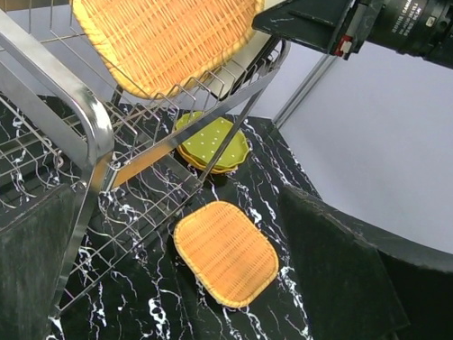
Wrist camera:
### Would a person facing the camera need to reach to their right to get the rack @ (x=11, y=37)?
Yes.

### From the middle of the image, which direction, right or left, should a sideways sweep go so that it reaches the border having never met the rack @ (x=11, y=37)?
Right.

